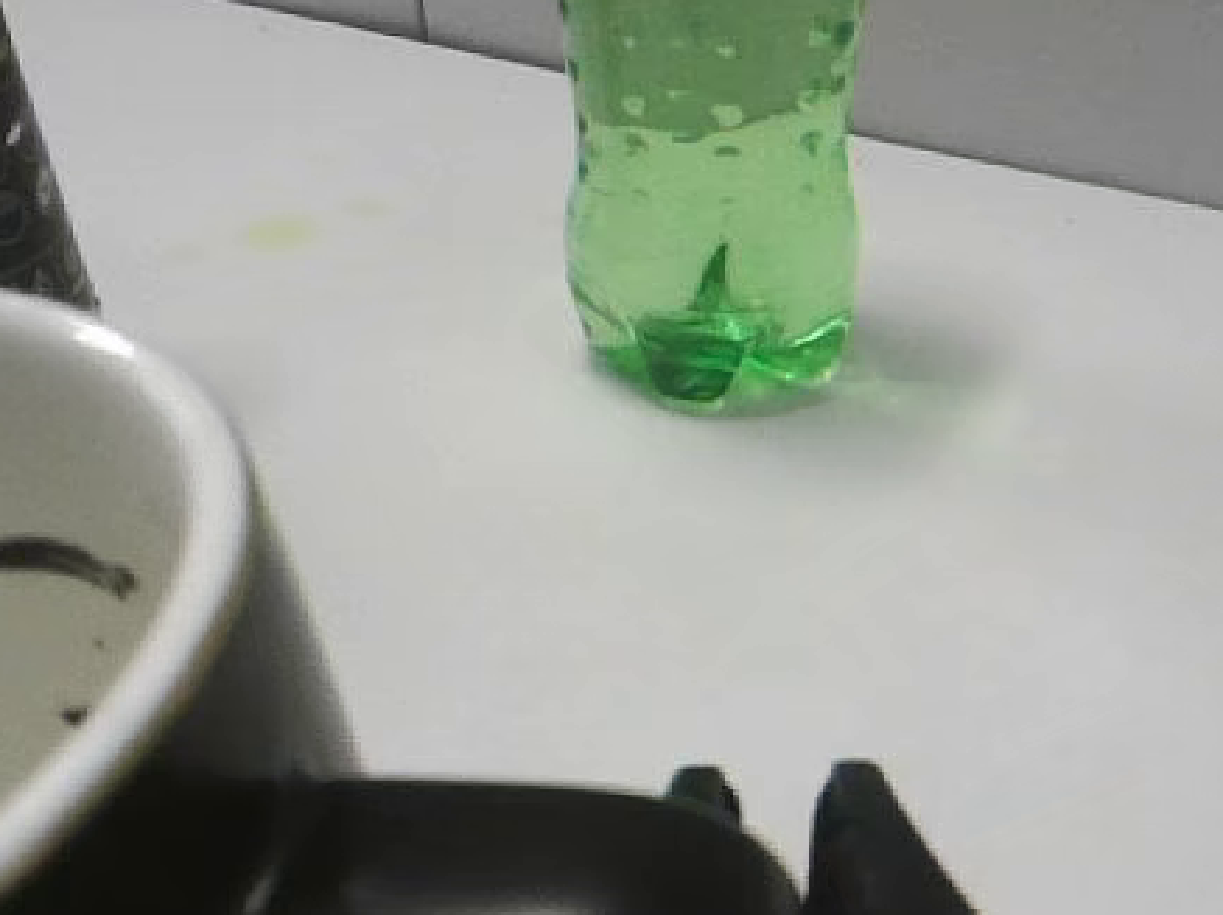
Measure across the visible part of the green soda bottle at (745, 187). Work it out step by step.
Actual size ≈ 5.4 cm
Edges: (575, 187), (849, 187)
Size in pixels = 849 - 575 = 274 px
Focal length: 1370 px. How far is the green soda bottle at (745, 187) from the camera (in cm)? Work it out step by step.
Depth = focal length · actual size / size in pixels = 1370 · 5.4 / 274 = 27.0 cm
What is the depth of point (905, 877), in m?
0.10
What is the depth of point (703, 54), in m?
0.24
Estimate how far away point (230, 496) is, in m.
0.08
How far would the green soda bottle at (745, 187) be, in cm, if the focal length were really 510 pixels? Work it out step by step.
Depth = focal length · actual size / size in pixels = 510 · 5.4 / 274 = 10.1 cm
